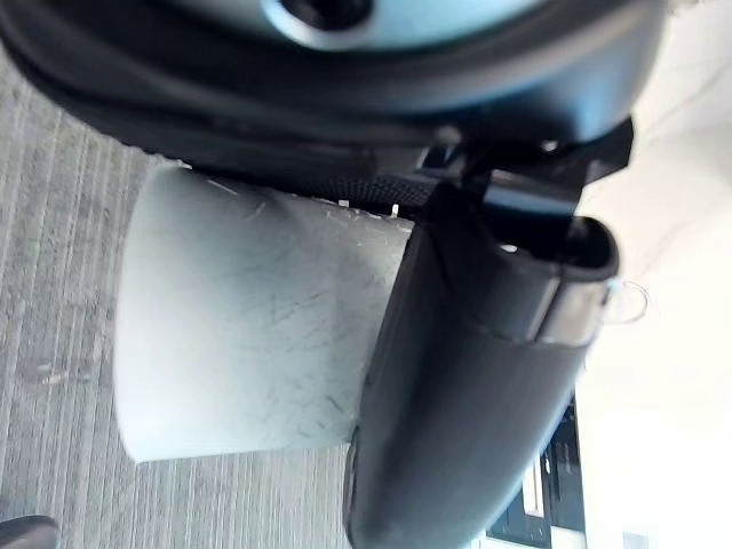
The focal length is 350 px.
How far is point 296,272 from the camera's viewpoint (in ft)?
0.28

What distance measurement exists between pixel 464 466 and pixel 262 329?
0.167 feet

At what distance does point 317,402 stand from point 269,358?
0.01 m

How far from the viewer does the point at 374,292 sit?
3.43 inches

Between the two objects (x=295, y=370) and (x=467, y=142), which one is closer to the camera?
(x=467, y=142)

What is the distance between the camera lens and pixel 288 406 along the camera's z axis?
8.1cm

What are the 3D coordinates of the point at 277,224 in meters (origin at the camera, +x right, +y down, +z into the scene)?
(-0.025, -0.015, 0.085)

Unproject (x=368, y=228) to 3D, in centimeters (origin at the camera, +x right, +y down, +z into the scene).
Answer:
(-0.3, -1.6, 9.3)

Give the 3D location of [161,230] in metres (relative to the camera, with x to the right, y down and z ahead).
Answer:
(-0.049, -0.012, 0.077)

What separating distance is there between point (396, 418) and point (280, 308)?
0.04m

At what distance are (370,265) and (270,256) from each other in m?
0.02

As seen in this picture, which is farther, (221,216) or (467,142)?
(221,216)

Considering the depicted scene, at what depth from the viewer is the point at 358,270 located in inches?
3.46

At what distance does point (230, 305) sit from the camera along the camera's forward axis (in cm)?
7.9

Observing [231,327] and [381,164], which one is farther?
[231,327]

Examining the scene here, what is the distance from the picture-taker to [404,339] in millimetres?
63

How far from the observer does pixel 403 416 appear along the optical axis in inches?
2.55

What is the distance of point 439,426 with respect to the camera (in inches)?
2.40

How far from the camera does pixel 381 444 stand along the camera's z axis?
6.9 centimetres

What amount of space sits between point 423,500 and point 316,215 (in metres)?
0.07
